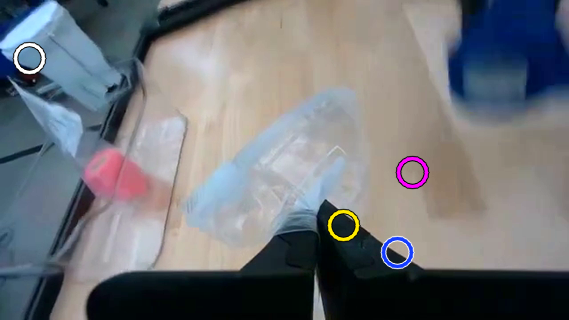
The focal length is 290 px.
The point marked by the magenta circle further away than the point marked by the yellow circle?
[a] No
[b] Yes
b
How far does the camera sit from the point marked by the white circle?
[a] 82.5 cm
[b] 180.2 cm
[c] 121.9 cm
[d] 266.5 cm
b
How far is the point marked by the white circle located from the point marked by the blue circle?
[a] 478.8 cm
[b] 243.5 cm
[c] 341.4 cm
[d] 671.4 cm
b
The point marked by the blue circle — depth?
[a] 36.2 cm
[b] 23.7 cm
b
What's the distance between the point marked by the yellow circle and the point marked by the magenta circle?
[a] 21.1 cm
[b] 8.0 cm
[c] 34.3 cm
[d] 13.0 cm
a
